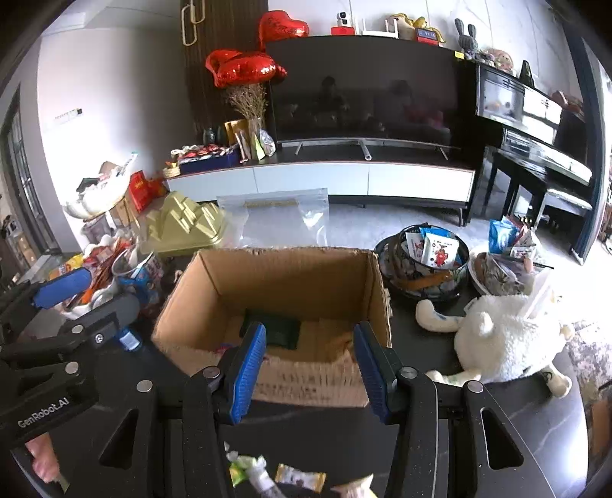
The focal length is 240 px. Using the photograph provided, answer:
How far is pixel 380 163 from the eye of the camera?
114.1cm

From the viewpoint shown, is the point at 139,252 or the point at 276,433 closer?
the point at 276,433

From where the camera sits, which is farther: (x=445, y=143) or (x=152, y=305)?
(x=445, y=143)

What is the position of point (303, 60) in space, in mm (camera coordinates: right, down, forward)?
(-37, -1203, 1010)

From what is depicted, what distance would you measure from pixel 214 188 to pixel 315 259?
1272 mm

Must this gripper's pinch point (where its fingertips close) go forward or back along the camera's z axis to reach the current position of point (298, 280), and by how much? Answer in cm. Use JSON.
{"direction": "forward", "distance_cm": 18.5}

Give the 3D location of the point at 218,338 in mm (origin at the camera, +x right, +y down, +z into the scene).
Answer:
(-144, 118, 341)

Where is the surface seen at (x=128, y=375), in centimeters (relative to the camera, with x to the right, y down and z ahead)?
(-32.9, 20.2, 29.8)

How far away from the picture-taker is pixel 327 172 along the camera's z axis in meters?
1.212

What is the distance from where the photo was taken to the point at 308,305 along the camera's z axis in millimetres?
346

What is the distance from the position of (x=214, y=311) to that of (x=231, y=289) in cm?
4.6

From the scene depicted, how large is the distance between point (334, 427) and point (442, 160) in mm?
1452

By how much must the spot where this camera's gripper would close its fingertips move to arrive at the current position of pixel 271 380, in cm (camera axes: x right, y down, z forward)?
(-3.8, 7.4, 7.4)

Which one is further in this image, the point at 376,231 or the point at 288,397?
the point at 376,231

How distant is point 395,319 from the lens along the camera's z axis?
0.372m

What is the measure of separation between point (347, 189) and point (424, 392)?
130.3 centimetres

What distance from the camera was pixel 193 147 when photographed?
1335 mm

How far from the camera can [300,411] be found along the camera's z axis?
27.0 centimetres

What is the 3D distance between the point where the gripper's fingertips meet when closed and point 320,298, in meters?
0.206

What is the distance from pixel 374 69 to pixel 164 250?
56.54 inches

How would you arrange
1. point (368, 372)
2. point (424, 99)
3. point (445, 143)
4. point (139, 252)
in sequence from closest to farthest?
point (368, 372), point (139, 252), point (424, 99), point (445, 143)

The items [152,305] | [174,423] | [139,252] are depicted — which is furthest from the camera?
[139,252]

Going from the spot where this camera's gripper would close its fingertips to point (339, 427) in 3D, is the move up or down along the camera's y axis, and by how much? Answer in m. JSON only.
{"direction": "down", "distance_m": 0.174}

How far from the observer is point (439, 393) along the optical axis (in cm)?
6.8

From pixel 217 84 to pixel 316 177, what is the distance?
94.1 centimetres

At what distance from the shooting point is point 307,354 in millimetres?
331

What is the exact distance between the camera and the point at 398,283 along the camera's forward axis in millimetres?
401
